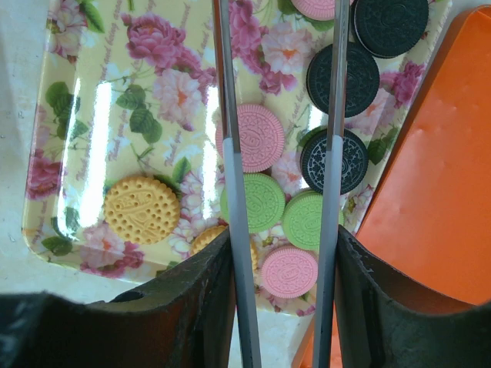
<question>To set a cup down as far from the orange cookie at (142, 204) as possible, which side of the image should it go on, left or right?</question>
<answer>Right.</answer>
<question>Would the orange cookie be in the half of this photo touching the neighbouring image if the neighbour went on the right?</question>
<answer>No.</answer>
